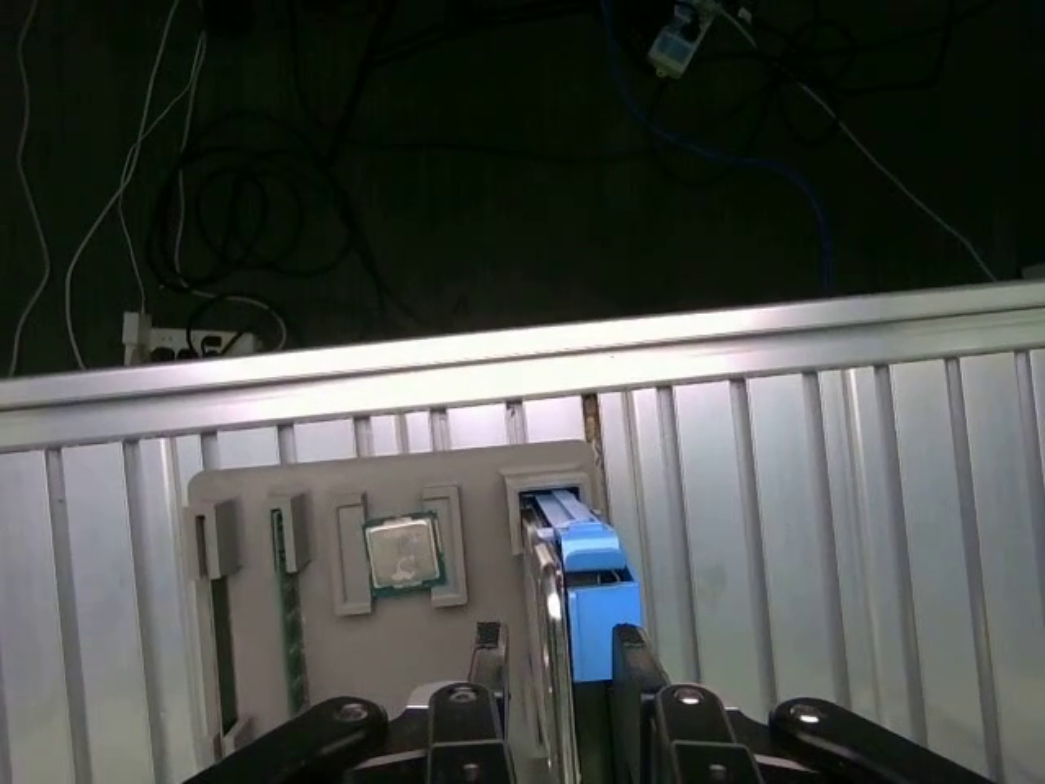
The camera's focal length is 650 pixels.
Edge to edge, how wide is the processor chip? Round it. The physical width of the processor chip comes out to 4 cm.
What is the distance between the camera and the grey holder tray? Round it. Measured from the camera, the grey holder tray is 33 cm away.
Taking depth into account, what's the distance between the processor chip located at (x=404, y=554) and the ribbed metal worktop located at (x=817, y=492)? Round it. Measured in 3D, the distance from the processor chip to the ribbed metal worktop is 22 cm.
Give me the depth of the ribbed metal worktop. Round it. Looking through the camera, the ribbed metal worktop is about 34 cm away.
